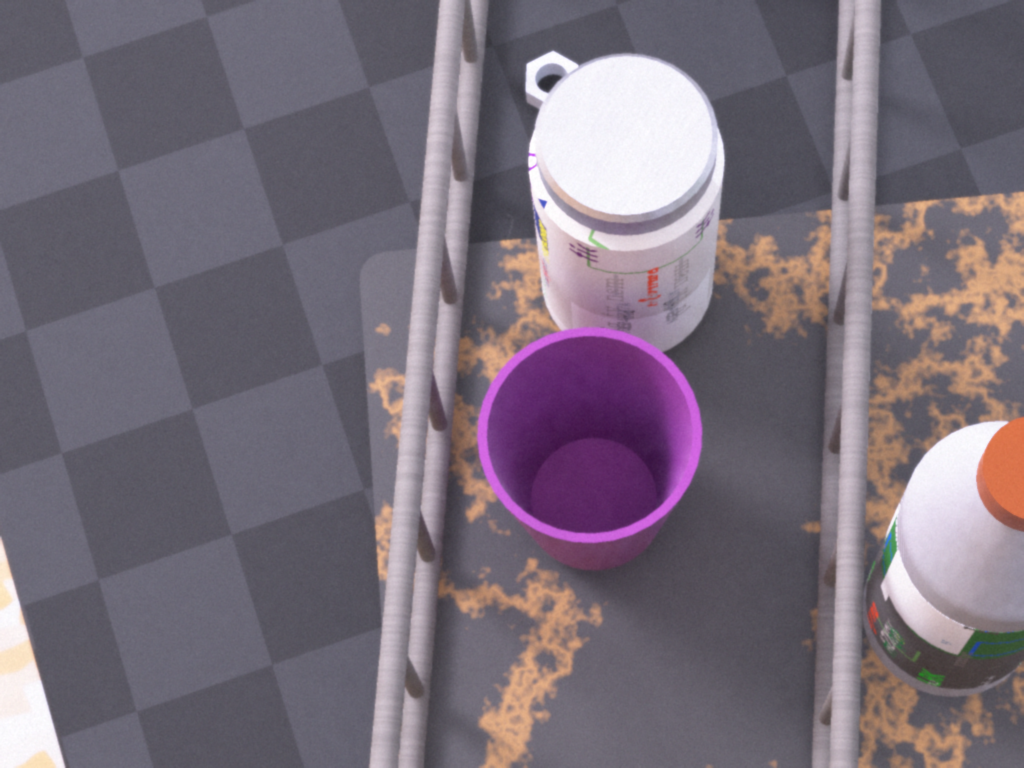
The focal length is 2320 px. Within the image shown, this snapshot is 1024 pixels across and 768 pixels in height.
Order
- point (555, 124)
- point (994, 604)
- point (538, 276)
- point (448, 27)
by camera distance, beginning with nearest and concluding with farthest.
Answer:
1. point (994, 604)
2. point (555, 124)
3. point (448, 27)
4. point (538, 276)

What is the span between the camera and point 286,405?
0.854 metres

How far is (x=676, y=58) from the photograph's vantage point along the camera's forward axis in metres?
0.888

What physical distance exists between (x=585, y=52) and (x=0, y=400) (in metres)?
0.257

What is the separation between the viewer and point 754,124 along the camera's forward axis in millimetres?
878

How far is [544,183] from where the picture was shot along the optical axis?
0.734 metres

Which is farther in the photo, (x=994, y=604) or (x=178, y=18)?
(x=178, y=18)

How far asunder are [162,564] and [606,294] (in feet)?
0.635

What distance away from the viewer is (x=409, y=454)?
0.749 metres

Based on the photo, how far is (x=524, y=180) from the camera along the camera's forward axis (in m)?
0.876

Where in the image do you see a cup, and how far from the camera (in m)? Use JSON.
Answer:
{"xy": [590, 443], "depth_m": 0.838}

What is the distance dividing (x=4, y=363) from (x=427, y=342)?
192 millimetres

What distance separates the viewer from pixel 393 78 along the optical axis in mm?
892

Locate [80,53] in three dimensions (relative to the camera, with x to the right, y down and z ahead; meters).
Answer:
(-0.167, -0.128, 0.902)

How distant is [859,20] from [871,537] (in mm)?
182

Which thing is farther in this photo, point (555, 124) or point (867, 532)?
point (867, 532)

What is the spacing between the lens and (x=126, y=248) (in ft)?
2.875

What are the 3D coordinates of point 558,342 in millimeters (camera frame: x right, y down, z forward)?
(15, -14, 763)
